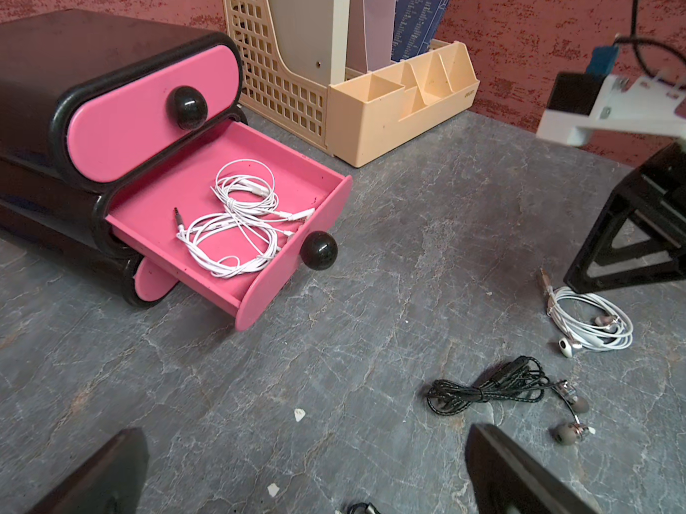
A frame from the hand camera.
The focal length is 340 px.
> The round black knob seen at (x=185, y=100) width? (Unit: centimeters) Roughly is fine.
My estimate is 3 centimeters.
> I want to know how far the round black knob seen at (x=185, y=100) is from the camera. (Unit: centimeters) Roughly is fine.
25 centimeters from the camera.
